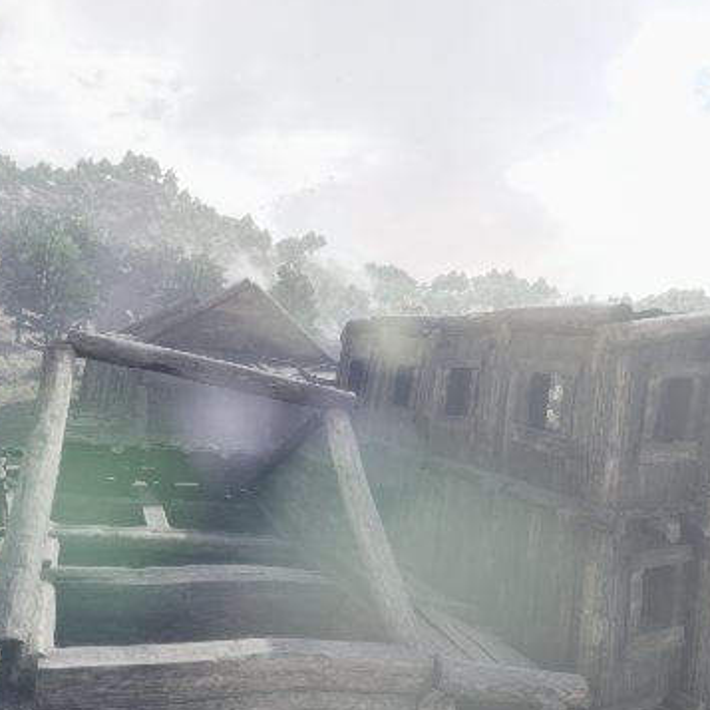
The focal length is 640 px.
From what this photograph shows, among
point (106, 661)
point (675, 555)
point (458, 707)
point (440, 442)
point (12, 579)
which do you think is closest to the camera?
point (106, 661)

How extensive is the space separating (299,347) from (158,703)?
20997 mm

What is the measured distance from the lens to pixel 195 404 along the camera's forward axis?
959 inches

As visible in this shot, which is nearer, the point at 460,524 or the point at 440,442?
the point at 460,524

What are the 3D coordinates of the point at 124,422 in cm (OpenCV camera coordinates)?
(-848, 253, 2276)

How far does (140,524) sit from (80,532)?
2.32m

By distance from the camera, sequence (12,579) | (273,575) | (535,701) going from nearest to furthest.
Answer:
(12,579), (535,701), (273,575)

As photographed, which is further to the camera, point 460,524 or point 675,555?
point 460,524

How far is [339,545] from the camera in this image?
10.1m

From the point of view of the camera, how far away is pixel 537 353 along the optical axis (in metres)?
10.7

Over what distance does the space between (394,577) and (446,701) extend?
165 centimetres

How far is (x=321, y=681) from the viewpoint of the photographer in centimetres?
690

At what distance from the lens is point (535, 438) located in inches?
407

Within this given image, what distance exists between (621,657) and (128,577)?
7.10 metres

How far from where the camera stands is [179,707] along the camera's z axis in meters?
6.23

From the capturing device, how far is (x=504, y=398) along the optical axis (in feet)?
37.0

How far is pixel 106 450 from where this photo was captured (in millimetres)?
12830

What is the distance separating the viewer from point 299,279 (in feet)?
149

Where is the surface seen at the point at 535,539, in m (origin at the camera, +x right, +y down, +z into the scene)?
(2.80, 2.92, 10.05)

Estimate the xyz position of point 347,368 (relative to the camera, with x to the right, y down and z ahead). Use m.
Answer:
(-0.25, 0.41, 16.91)

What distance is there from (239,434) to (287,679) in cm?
1826

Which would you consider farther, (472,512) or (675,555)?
(472,512)

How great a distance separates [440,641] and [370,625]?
1.08 metres
